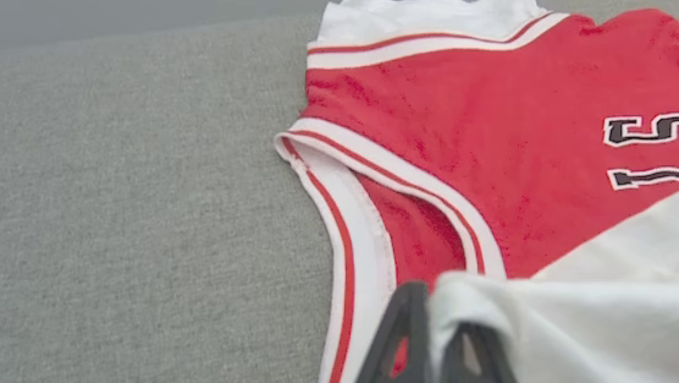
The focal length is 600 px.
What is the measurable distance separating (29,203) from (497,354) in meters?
0.26

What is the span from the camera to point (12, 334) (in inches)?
8.99

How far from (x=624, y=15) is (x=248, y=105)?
0.729 feet

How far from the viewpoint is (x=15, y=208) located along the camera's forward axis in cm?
28.0

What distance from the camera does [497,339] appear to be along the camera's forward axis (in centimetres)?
8.7

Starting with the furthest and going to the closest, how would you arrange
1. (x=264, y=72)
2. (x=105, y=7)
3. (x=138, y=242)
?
(x=105, y=7) → (x=264, y=72) → (x=138, y=242)

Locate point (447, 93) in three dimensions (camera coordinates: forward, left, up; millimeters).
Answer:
(307, -56, 50)

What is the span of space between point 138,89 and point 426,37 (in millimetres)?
160

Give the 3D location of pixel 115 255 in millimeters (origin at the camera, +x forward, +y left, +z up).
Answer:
(253, 90, -26)

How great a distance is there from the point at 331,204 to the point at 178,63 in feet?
0.54

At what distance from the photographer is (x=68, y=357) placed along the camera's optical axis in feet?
0.72

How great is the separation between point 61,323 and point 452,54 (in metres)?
0.23

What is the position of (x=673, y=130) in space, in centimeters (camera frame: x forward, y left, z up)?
(28.2, -16.6, 3.1)

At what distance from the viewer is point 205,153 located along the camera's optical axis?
0.976 ft

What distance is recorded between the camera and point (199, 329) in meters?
0.22

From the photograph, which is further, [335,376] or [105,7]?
[105,7]

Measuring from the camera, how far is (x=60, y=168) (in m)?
0.30

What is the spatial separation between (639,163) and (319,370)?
0.577 ft

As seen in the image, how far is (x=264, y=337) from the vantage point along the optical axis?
21.7 cm

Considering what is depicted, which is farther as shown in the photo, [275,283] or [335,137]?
[335,137]

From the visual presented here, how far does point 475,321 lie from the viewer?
0.09 meters

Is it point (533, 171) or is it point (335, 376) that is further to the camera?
point (533, 171)

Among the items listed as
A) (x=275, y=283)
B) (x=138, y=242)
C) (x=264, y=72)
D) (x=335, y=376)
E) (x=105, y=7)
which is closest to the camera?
(x=335, y=376)
